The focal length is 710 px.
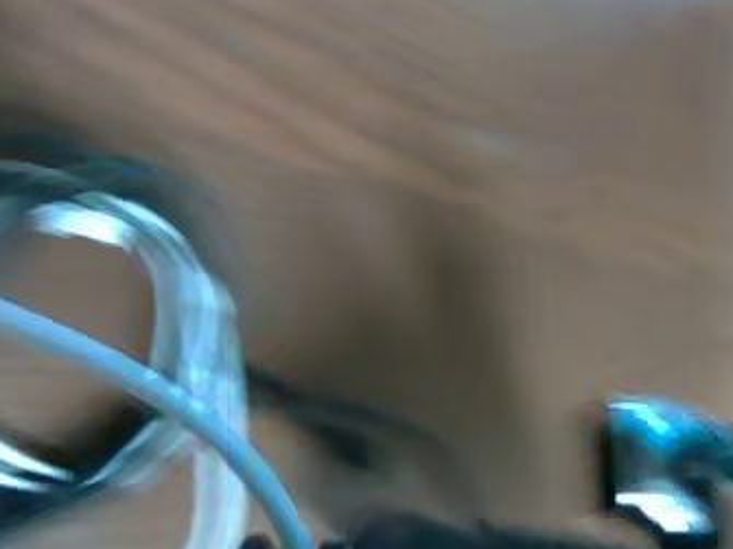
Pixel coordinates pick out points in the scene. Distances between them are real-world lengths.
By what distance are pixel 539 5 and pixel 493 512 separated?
323 mm

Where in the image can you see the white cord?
[189,361]

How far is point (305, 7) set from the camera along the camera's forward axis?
311 millimetres

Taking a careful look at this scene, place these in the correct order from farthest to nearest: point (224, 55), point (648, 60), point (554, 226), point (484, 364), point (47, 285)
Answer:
1. point (648, 60)
2. point (554, 226)
3. point (484, 364)
4. point (224, 55)
5. point (47, 285)

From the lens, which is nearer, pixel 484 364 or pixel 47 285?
pixel 47 285

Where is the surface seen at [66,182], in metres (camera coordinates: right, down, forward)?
(-0.096, -0.029, 0.222)

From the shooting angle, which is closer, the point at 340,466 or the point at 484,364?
the point at 340,466

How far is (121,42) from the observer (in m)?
0.240

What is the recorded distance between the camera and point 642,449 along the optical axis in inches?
9.99

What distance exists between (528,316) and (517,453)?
86mm

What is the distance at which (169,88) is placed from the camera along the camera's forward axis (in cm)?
25.4

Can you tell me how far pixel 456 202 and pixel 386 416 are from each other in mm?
126

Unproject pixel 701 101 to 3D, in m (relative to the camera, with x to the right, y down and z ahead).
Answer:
(0.330, -0.170, 0.746)

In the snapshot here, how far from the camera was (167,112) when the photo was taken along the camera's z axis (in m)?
0.254

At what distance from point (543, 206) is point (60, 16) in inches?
13.06

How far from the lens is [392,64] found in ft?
1.174

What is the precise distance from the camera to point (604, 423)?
27.7 cm

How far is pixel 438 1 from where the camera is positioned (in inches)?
15.40
